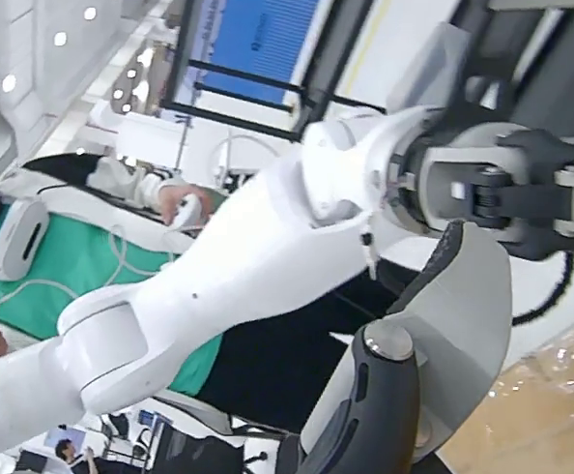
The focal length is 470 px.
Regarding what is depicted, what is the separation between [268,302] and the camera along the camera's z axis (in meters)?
0.389

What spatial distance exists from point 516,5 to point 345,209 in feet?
0.523

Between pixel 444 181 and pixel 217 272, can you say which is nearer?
pixel 444 181

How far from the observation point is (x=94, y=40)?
5497mm

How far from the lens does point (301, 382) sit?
2.599 ft

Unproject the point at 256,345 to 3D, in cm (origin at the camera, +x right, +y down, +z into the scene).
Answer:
(-5.7, 17.9, 78.4)

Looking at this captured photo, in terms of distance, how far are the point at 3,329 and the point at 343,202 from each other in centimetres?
64.0

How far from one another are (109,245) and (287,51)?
2.268 m

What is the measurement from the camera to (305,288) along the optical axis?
37.6cm

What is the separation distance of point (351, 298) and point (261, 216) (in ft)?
1.611

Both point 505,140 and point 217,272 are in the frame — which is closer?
point 505,140

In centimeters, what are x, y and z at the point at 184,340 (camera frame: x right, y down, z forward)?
(-9.7, 9.5, 42.4)

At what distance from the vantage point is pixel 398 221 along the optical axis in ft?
0.951

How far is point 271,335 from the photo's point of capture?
0.802m

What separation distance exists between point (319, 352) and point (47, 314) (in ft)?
1.475

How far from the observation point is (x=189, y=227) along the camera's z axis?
789 mm

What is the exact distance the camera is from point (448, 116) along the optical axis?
0.844ft

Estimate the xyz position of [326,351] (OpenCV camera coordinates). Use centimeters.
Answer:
(5.6, 19.0, 81.4)

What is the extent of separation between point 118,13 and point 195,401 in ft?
20.588

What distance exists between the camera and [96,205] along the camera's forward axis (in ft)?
2.520
